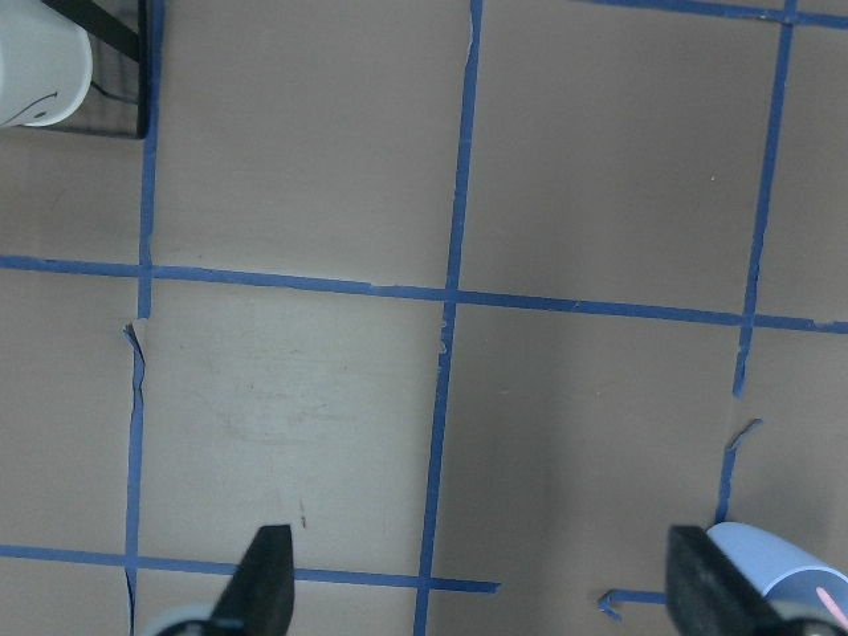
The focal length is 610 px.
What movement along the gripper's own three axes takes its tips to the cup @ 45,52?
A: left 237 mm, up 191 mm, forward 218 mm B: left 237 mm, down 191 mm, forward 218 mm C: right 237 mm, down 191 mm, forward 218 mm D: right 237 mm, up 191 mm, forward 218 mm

A

